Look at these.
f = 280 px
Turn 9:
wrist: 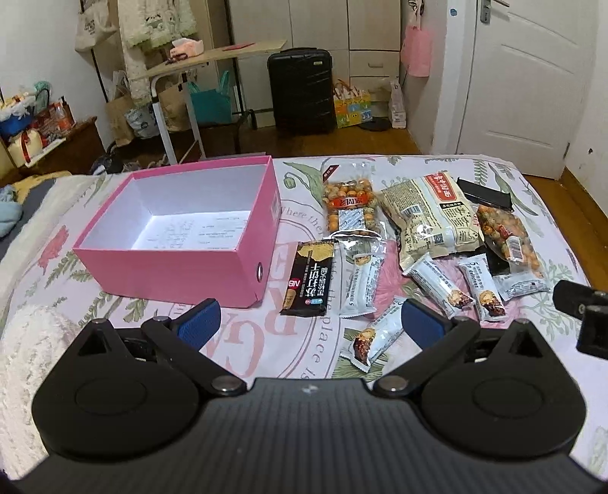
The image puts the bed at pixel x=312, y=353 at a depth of 30.4 centimeters.
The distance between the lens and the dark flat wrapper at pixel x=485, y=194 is 46.3 centimeters.
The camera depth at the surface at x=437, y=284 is 33.1 centimeters.
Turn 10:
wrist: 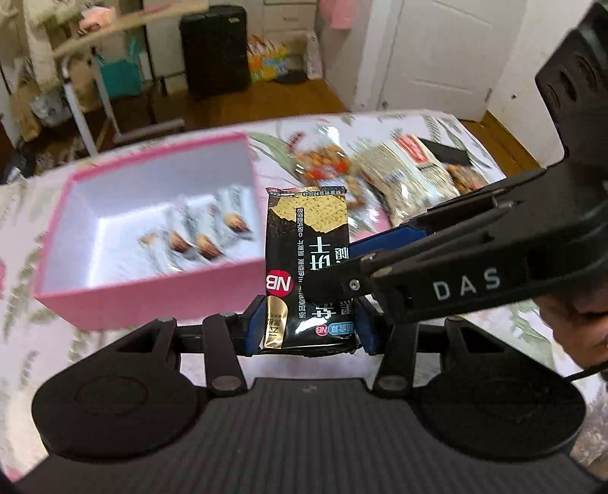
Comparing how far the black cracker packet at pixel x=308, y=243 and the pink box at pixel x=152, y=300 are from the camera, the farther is the pink box.
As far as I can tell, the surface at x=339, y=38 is 129.8 centimeters from the camera.
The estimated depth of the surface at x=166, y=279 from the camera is 23.3 centimeters.
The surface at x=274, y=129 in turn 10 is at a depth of 56.4 centimeters.
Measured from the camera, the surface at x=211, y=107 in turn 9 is 144.1 centimeters away.
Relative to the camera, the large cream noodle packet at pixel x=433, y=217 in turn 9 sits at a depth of 38.7 centimeters.
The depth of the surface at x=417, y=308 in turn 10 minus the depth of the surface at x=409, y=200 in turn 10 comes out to -32.2 centimeters.
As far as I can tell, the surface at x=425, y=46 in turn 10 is 113.4 centimeters from the camera.
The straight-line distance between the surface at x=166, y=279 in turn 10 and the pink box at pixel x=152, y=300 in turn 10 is 4.7 centimeters.
